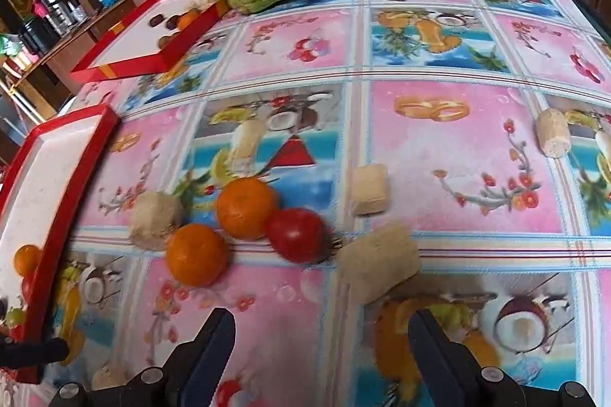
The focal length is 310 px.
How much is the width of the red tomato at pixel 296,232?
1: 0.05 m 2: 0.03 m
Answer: 2: 0.03 m
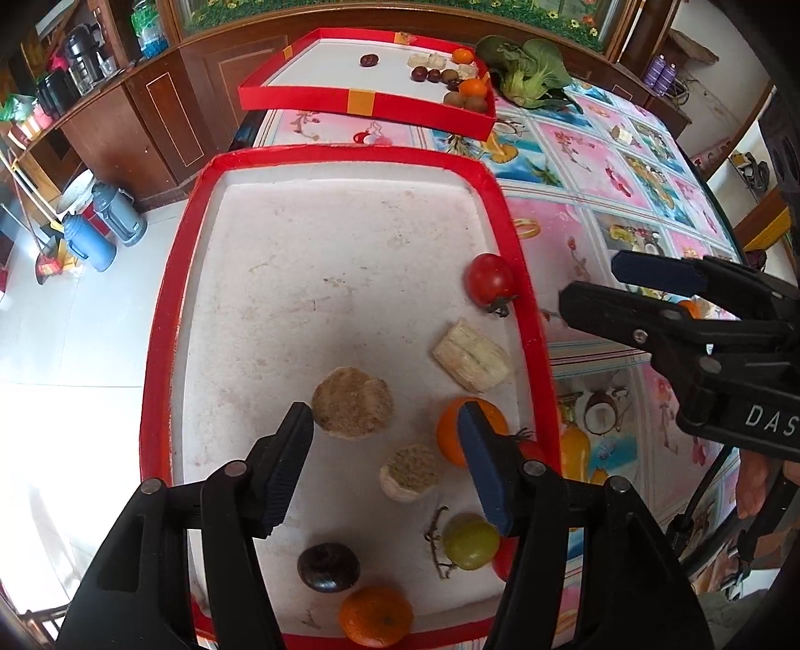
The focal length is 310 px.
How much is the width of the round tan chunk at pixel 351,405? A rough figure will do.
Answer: 0.03 m
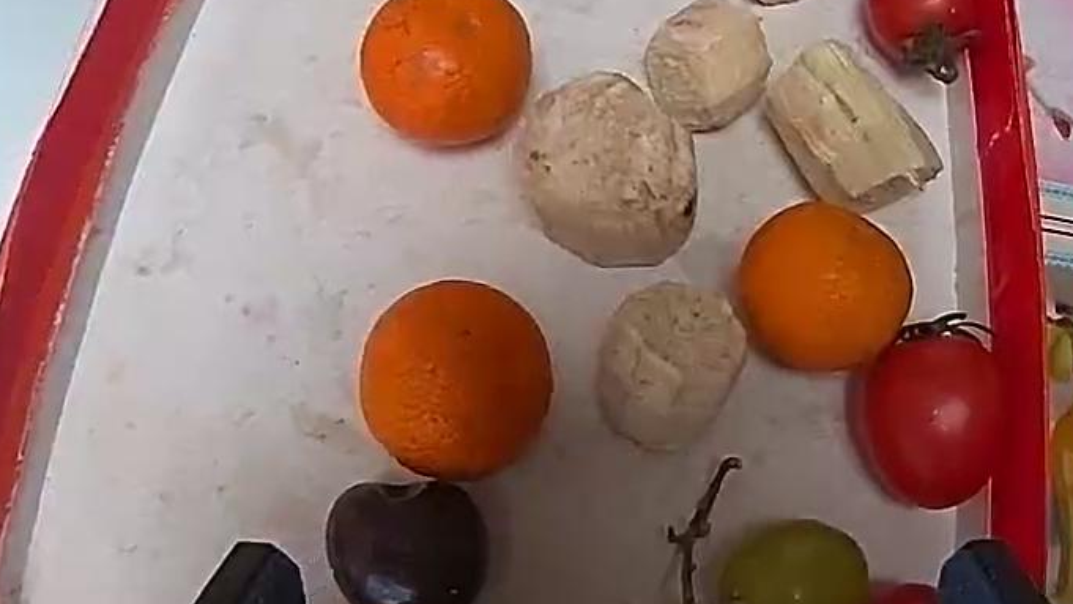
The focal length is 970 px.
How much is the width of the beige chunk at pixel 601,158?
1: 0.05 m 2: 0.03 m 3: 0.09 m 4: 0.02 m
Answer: 2: 0.03 m
